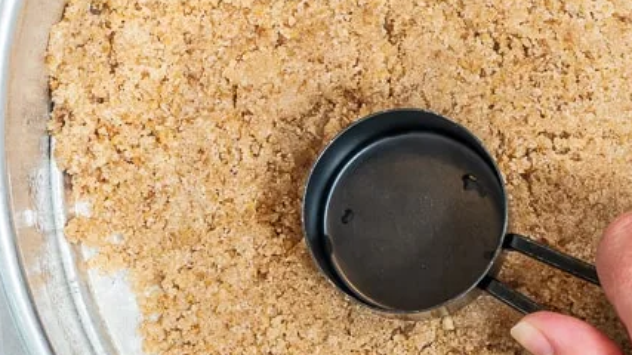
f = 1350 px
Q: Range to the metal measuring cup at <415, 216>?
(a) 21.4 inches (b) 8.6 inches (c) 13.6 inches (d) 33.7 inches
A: (c) 13.6 inches
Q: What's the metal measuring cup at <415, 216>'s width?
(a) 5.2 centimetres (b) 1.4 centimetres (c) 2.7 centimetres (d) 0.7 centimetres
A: (a) 5.2 centimetres
